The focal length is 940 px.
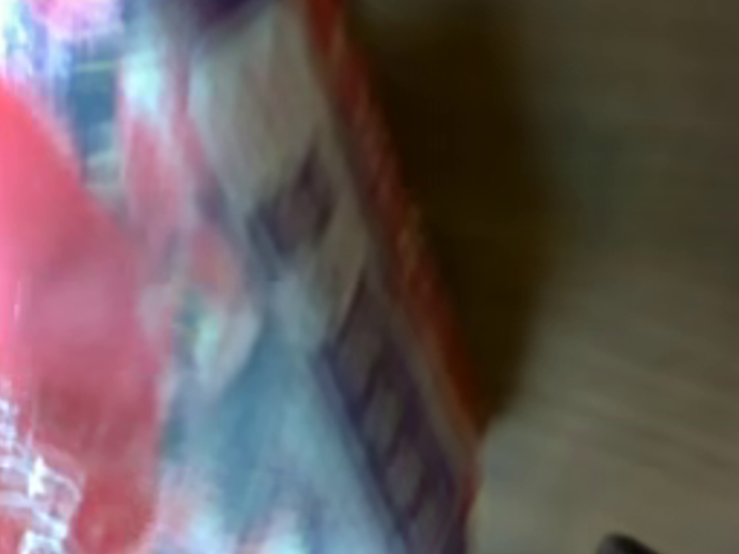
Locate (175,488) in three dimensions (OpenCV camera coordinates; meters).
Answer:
(-0.024, 0.027, 0.117)

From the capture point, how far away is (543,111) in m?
0.143

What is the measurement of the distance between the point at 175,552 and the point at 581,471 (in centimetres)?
8.2

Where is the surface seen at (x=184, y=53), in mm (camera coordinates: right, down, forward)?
(-19, -23, 94)

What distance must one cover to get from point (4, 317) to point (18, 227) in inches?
0.47

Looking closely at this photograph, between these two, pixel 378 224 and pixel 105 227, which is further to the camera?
pixel 378 224

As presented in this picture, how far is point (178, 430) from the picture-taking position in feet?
0.370

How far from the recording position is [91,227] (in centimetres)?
10.0

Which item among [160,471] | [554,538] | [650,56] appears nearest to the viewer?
[160,471]

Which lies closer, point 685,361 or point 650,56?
point 650,56

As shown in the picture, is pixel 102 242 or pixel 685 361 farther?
pixel 685 361

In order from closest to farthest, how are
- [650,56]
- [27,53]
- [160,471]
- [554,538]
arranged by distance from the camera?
1. [27,53]
2. [160,471]
3. [650,56]
4. [554,538]

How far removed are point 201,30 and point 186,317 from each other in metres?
0.032

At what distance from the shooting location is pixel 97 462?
0.114m

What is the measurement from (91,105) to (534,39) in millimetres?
69

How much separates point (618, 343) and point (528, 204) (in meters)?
0.029

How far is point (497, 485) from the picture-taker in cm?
18.1

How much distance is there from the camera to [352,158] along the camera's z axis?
0.412 ft

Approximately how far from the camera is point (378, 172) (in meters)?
0.135

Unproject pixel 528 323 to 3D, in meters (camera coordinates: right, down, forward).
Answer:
(0.025, 0.007, 0.162)

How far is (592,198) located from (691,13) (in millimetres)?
30

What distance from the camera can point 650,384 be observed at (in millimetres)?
164

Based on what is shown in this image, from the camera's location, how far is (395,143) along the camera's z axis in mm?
149
